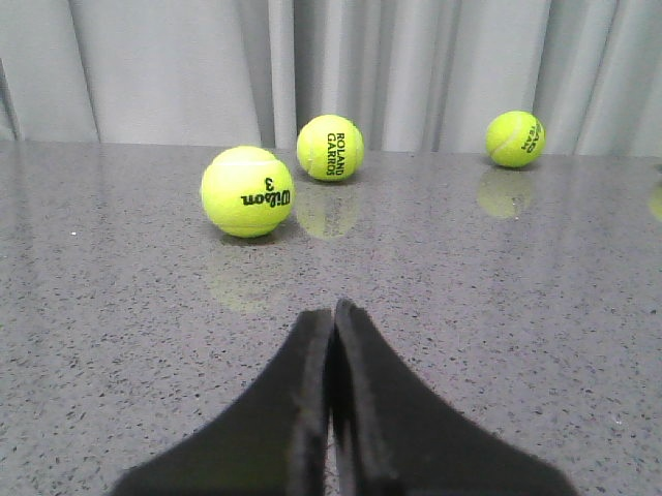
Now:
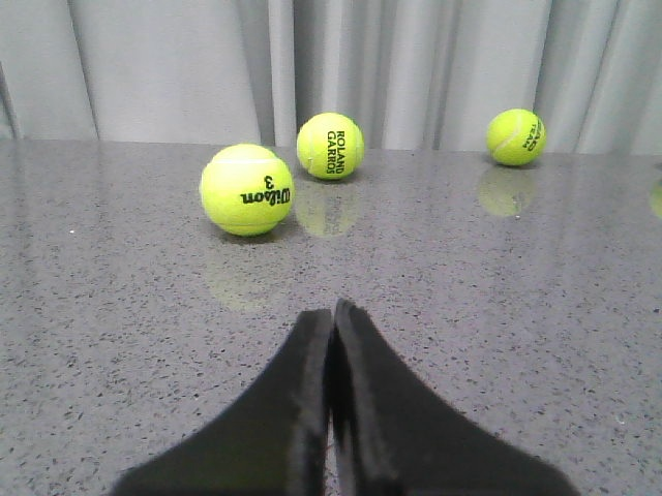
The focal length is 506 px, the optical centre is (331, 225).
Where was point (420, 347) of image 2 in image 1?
[419, 348]
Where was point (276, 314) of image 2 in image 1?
[276, 315]
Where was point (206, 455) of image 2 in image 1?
on the gripper
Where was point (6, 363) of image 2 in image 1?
[9, 363]
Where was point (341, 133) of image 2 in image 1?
[341, 135]
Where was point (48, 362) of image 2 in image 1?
[50, 362]
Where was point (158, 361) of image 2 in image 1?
[160, 361]
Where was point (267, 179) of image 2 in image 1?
[267, 181]
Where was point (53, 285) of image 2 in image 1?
[55, 286]
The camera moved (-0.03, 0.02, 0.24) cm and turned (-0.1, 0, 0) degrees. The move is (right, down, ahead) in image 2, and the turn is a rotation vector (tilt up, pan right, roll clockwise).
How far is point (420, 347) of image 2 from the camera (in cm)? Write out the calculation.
Same point in image 1: (419, 348)
Lens distortion: small
Corrected for the turn = (419, 348) rotated by (0.1, 0, 0) degrees = (419, 347)
Shift in x = 419 − 420 = -1 px, too small to triangulate
Estimated depth ≈ 26.5 cm
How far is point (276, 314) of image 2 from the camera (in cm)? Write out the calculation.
Same point in image 1: (276, 315)
Lens distortion: small
Corrected for the turn = (276, 315) rotated by (0.1, 0, 0) degrees = (276, 314)
Shift in x = 276 − 276 = 0 px, too small to triangulate
Estimated depth ≈ 28.8 cm
